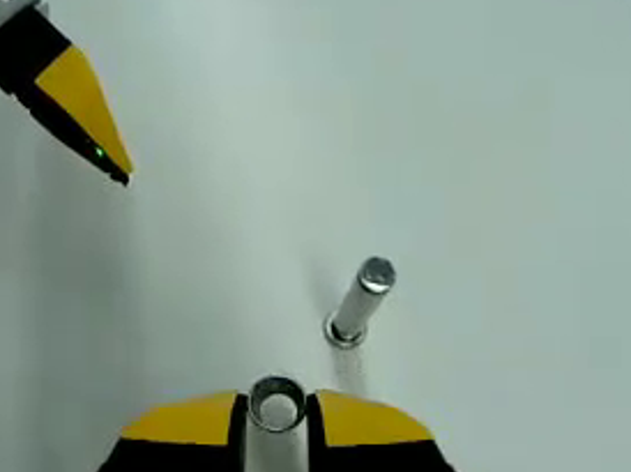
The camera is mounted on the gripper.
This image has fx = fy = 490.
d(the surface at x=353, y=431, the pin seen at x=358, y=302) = 6.5 cm
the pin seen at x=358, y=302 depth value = 15.1 cm
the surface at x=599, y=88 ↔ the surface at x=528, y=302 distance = 18.9 cm
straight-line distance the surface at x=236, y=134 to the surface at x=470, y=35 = 18.3 cm
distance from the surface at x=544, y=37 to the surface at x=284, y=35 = 19.8 cm
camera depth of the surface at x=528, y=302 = 21.2 cm
